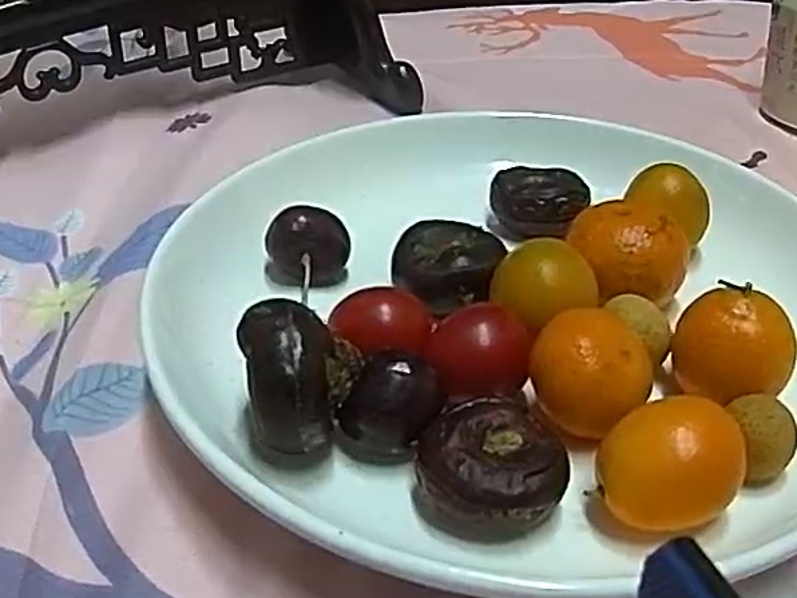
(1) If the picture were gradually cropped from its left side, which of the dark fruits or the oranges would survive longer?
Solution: the oranges
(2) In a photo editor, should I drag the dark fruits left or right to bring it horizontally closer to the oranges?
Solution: right
